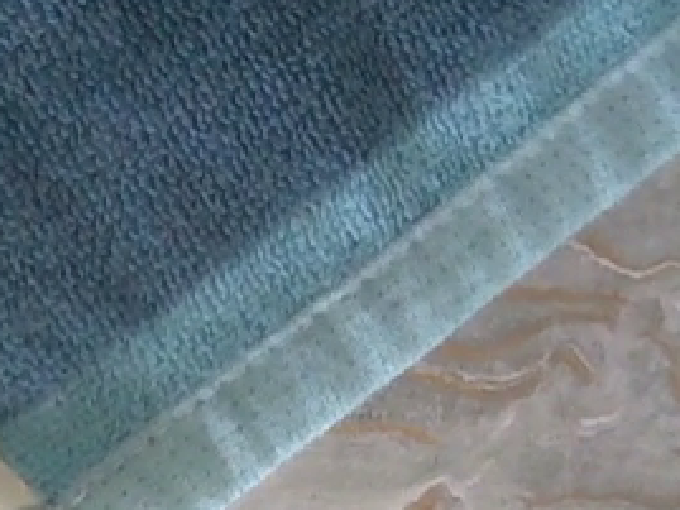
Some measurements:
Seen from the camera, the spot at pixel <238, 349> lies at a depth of 0.118 meters.
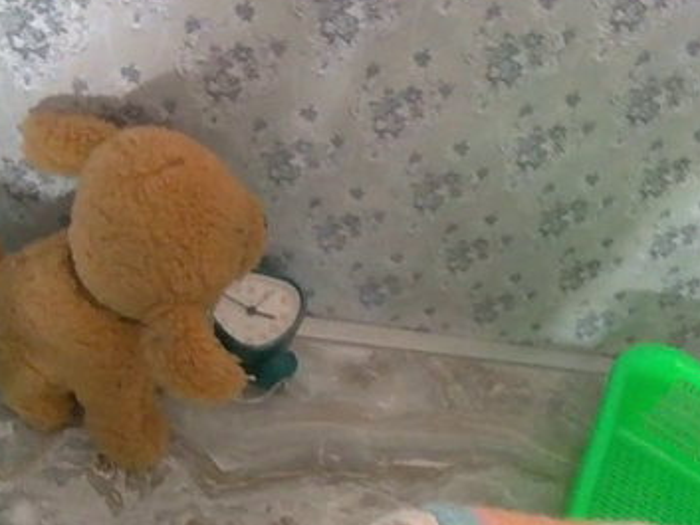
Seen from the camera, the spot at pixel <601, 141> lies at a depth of 0.575 meters.
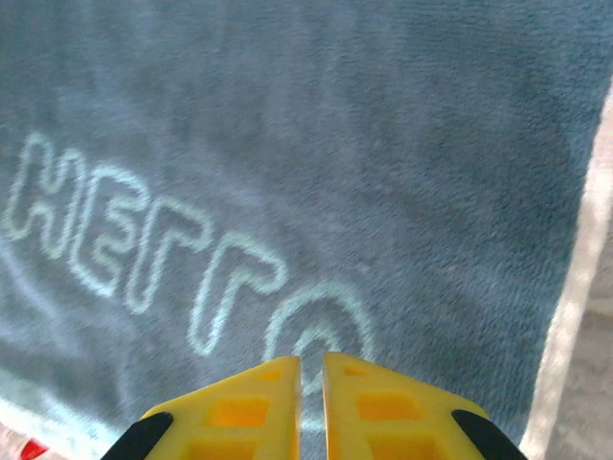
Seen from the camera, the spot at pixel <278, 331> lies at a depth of 0.129 meters.
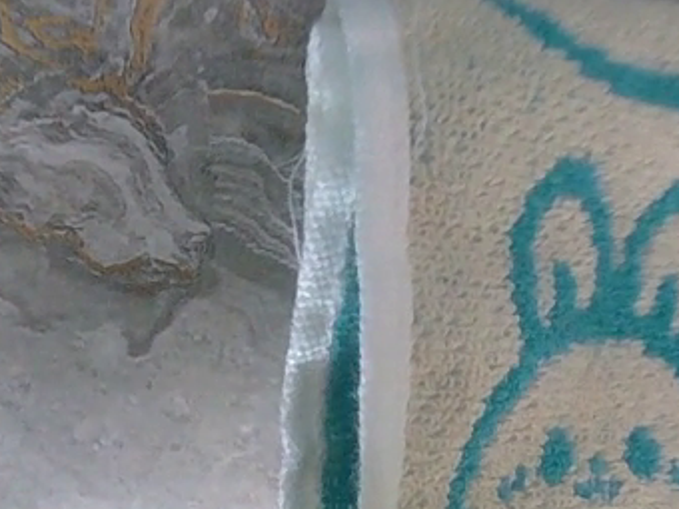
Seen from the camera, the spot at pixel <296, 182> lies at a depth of 0.126 meters.
